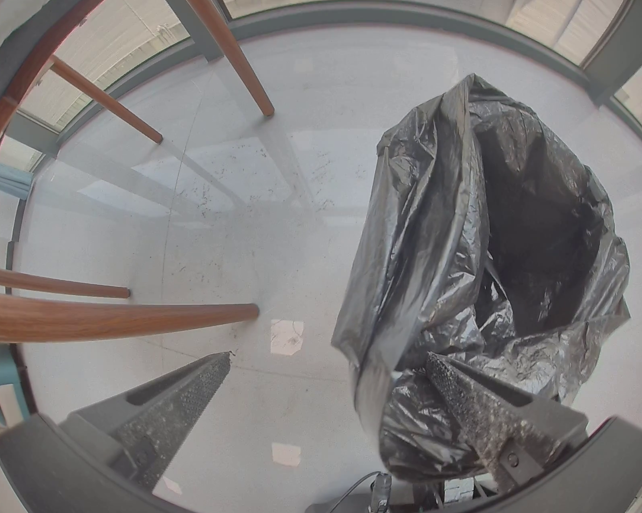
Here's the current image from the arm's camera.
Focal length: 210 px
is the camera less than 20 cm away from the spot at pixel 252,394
No.
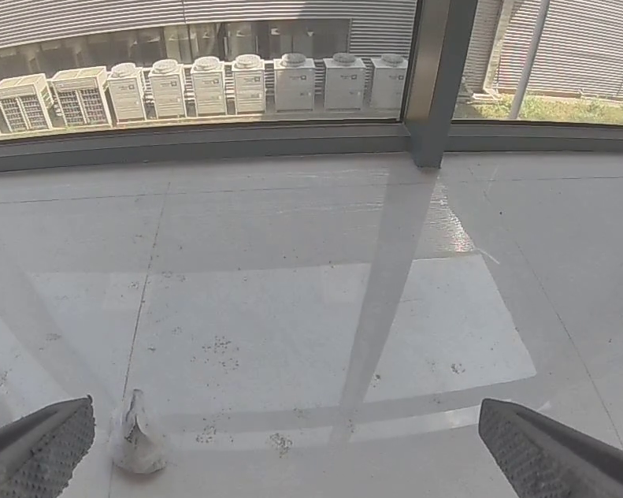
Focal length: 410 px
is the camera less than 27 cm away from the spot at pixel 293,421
No.
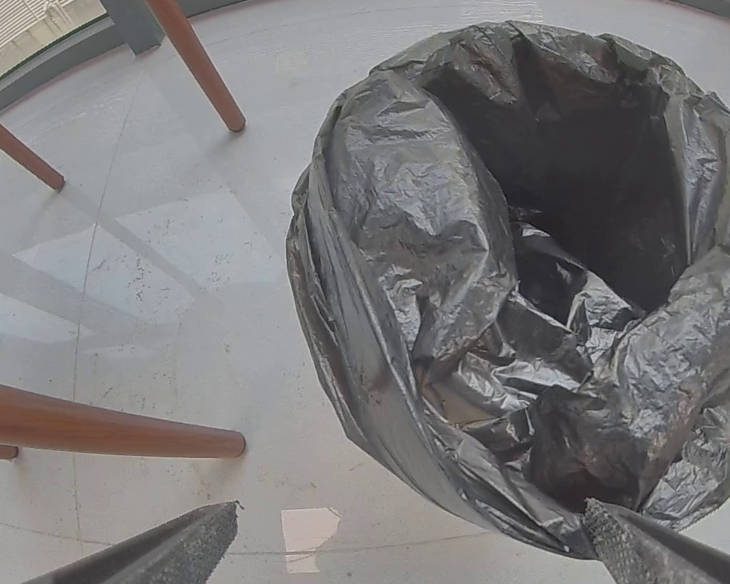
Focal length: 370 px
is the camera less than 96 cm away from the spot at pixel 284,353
Yes.
